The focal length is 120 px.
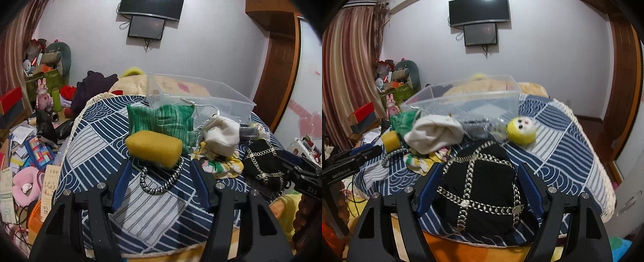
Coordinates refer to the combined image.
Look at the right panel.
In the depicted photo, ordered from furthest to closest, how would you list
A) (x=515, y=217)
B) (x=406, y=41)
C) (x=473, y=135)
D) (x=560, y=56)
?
1. (x=406, y=41)
2. (x=560, y=56)
3. (x=473, y=135)
4. (x=515, y=217)

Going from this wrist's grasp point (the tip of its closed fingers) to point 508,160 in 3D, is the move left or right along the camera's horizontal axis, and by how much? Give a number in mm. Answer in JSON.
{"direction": "right", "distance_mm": 28}

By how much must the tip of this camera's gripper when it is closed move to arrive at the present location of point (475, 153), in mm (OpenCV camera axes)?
(-5, -15, 7)

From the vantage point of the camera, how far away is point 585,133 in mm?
1270

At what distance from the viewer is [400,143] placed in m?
0.219

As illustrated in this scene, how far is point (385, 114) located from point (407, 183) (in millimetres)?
1849

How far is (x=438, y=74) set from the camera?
5.102 ft

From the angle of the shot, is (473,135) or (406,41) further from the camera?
(406,41)

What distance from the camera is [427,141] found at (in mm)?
175

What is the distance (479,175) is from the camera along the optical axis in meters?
0.118

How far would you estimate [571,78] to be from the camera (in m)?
1.245

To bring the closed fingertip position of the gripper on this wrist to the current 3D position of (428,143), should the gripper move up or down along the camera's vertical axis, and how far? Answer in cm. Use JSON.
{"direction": "up", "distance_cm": 2.2}

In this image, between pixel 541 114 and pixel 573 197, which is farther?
pixel 541 114

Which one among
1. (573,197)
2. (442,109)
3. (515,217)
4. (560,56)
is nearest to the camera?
(573,197)

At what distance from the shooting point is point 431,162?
6.78 inches

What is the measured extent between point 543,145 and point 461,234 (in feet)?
0.576

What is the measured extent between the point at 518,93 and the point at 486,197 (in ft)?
0.572

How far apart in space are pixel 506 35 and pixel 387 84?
1.609 meters

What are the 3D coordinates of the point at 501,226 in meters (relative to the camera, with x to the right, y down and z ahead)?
(0.020, 0.085, 0.089)

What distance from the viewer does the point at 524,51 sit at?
3.963 ft

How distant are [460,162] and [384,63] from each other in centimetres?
218.8

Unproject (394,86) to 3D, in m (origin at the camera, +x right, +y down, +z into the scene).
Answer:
(-1.096, -0.611, 1.236)

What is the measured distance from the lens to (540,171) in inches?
5.91

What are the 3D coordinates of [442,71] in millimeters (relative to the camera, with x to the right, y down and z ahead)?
(-510, -862, 1525)

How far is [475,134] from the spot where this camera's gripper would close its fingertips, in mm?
75

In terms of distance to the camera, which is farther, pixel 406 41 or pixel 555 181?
pixel 406 41

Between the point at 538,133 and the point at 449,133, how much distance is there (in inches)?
6.08
